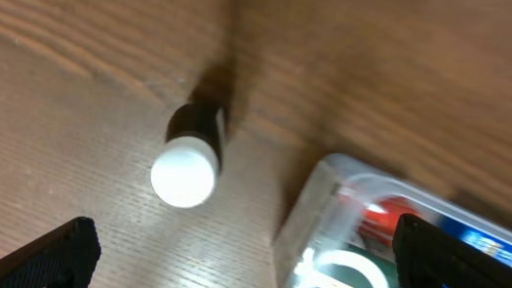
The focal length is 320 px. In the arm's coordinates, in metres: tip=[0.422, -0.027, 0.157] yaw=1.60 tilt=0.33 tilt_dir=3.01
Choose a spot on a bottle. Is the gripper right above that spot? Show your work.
Bottle: at (189, 161)
Going straight down, the gripper lands at: (225, 135)
Offset right in the picture ≈ -0.019 m
Offset up in the picture ≈ 0.009 m (measured parallel to the ground, though from here the point appears below the landing spot)
Picture right, in the arm's axes = (cos(yaw), sin(yaw)) = (cos(1.60), sin(1.60)) = (-0.029, 1.000)
Picture up, in the arm's axes = (-sin(yaw), cos(yaw)) = (-1.000, -0.029)
Move = offset right * picture right + offset up * picture up = -0.019 * (-0.029, 1.000) + 0.009 * (-1.000, -0.029) = (-0.008, -0.019) m
New position = tip + move = (0.422, -0.027) + (-0.008, -0.019) = (0.414, -0.046) m
Distance to move = sqrt((-0.008)^2 + (-0.019)^2) = 0.021 m
Lined up (within 0.02 m)? 0.021 >= 0.02, so no
